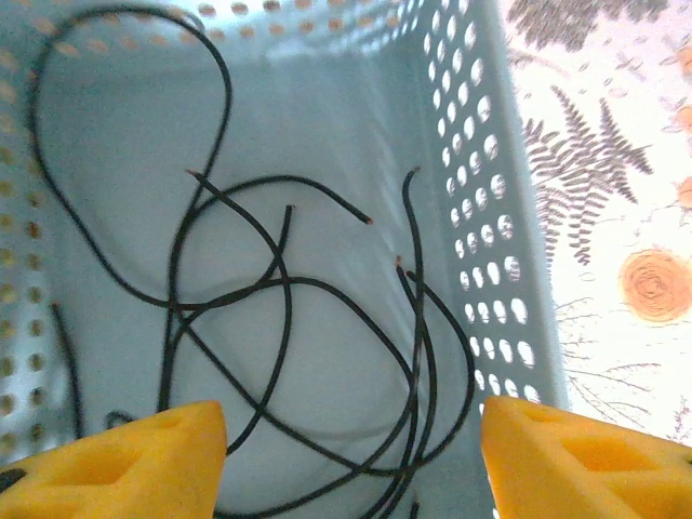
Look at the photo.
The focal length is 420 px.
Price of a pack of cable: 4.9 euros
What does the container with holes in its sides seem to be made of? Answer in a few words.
Light blue plastic
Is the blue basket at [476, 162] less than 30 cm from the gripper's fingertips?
Yes.
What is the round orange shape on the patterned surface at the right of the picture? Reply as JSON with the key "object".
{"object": "printed flower"}
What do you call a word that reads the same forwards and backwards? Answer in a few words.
A palindrome
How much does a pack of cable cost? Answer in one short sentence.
A pack of cable costs 4.9 euros.
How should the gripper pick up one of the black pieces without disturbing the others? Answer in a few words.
Grip a free end, lift slowly
